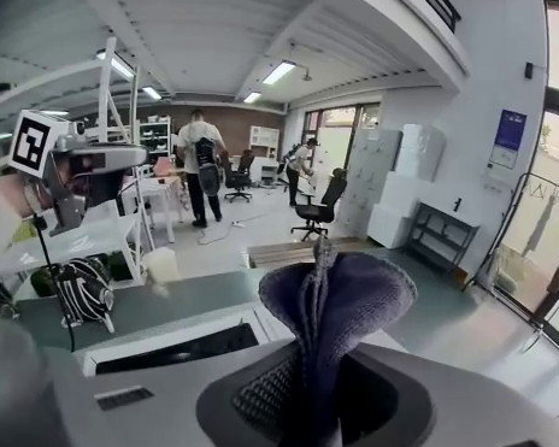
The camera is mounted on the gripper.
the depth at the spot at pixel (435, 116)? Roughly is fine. 168 cm
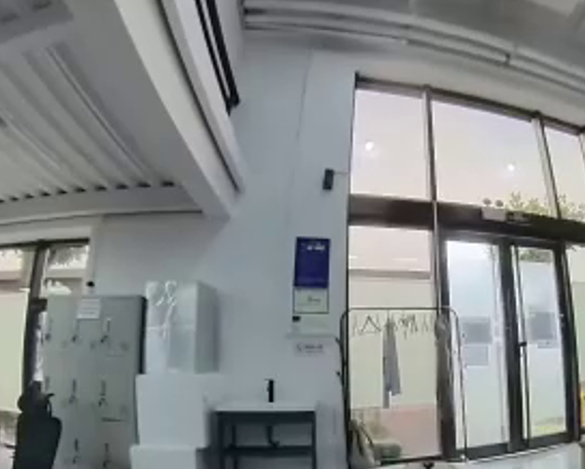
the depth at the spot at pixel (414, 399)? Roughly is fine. 240 cm
